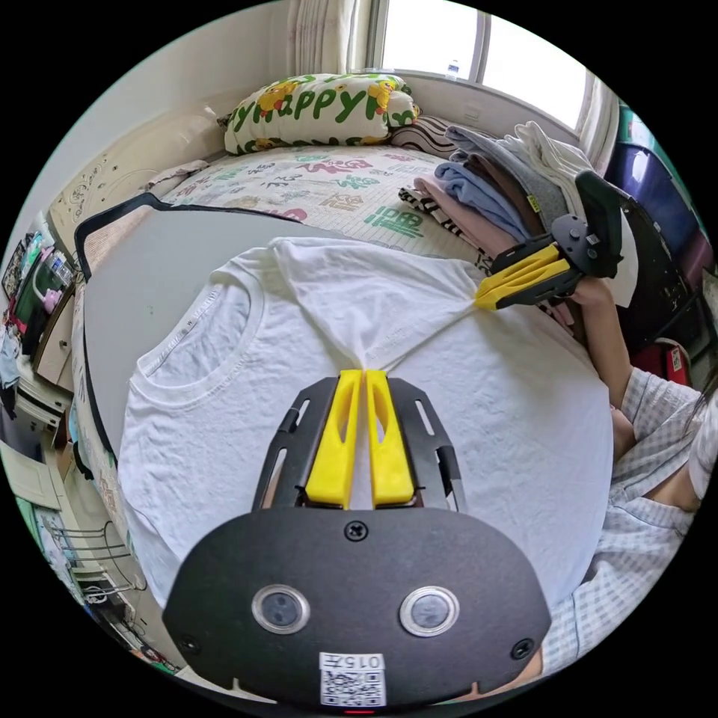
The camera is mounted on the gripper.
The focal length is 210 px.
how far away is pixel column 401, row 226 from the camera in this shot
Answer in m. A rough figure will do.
0.32 metres, roughly.

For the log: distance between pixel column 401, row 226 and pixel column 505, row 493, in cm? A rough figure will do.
Straight line: 41 centimetres.

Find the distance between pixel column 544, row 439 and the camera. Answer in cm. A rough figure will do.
I'd say 18 centimetres.

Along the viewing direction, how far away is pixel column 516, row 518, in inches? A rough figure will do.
It's 6 inches away.

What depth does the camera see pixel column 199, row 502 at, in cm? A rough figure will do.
13 centimetres.

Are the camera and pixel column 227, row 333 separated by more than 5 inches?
yes

